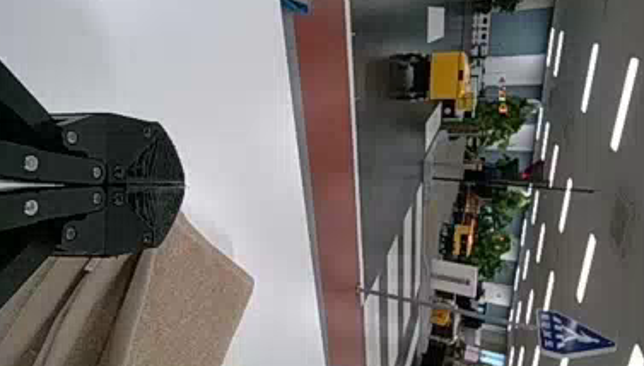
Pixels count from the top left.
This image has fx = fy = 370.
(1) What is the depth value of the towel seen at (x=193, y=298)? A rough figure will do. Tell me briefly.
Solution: Roughly 0.3 metres.
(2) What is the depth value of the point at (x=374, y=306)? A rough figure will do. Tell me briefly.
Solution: Roughly 4.3 metres.
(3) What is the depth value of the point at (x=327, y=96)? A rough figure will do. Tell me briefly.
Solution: Roughly 2.7 metres.
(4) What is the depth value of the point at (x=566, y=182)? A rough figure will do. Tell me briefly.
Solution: Roughly 8.2 metres.
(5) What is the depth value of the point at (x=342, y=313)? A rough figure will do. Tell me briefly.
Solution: Roughly 3.4 metres.
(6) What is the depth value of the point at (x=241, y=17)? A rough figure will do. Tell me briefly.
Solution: Roughly 0.4 metres.
